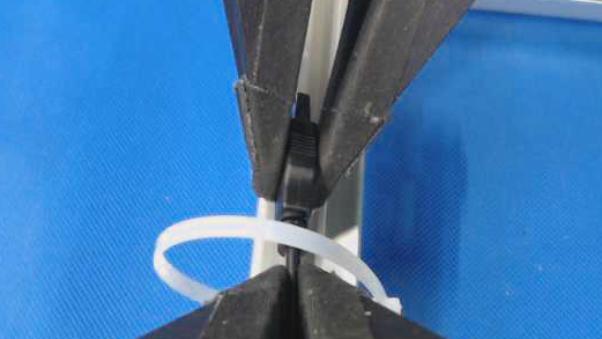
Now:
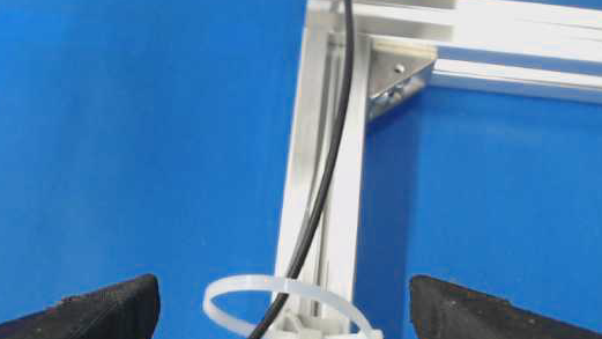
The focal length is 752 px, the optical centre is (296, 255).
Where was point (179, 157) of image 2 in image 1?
[140, 99]
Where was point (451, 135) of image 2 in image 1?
[476, 69]
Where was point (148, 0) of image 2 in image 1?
out of view
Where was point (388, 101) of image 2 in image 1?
hidden
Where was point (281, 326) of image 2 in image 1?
hidden
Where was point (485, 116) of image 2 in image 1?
[517, 45]
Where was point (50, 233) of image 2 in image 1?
out of view
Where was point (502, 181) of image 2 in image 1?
[541, 121]
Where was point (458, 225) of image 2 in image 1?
[488, 175]
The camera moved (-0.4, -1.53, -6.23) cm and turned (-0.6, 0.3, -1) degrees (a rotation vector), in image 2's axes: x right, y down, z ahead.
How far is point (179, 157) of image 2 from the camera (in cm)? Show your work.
Match in image 1: (140, 99)
Lens distortion: small
With the camera's turn undone = (140, 99) rotated by (0.6, -0.3, 1) degrees = (138, 88)
Disparity in y = 88 - 157 = -69 px
Pixels from centre = 88 - 255 = -167 px
Depth = (focal length * move down - pixels from centre * move ahead) / disparity = (752 * (-1.53) - (-167) * (-6.23)) / (-69) = (-1150.56 - 1040.41) / (-69) = -2190.97 / (-69) = 31.8 cm
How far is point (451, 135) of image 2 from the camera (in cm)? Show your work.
Match in image 1: (476, 69)
Lens distortion: small
With the camera's turn undone = (476, 69) rotated by (0.6, -0.3, 1) degrees = (476, 64)
Disparity in y = 64 - 135 = -71 px
Pixels from centre = 64 - 255 = -191 px
Depth = (focal length * move down - pixels from centre * move ahead) / disparity = (752 * (-1.53) - (-191) * (-6.23)) / (-71) = (-1150.56 - 1189.93) / (-71) = -2340.49 / (-71) = 33.0 cm
